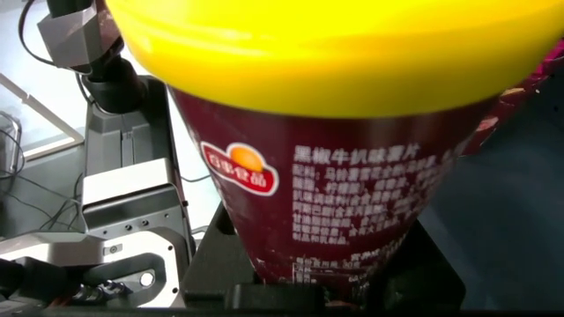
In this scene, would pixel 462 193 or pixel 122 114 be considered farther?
pixel 122 114

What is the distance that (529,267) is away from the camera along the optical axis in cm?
23.5

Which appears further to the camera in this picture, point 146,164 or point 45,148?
point 45,148

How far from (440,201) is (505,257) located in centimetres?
6.5

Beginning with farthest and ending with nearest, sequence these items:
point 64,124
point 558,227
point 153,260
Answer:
1. point 64,124
2. point 153,260
3. point 558,227

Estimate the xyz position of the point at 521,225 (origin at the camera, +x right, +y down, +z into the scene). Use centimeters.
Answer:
(21.3, 6.0, 25.2)

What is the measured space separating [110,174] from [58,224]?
4.093 ft

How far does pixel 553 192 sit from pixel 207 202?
3.879 ft

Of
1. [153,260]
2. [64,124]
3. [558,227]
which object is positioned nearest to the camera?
[558,227]

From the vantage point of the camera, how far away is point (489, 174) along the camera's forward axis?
0.281 m

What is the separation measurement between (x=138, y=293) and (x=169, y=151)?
0.221 metres

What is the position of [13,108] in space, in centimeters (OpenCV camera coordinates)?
(-170.8, -32.0, 184.7)

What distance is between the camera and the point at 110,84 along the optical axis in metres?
0.468

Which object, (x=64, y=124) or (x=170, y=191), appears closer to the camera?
(x=170, y=191)

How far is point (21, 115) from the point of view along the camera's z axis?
1.804 meters

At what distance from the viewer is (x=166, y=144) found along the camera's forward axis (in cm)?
49.7

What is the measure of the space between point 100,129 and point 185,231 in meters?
0.248

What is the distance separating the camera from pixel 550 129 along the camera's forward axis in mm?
298

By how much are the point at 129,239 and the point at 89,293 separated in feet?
0.264

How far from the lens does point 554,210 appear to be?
0.255m

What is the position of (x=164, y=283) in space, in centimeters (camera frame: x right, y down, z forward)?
(-15.8, 17.2, 39.4)

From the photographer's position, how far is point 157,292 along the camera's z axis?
0.388 meters

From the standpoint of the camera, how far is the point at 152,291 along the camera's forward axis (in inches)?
15.40
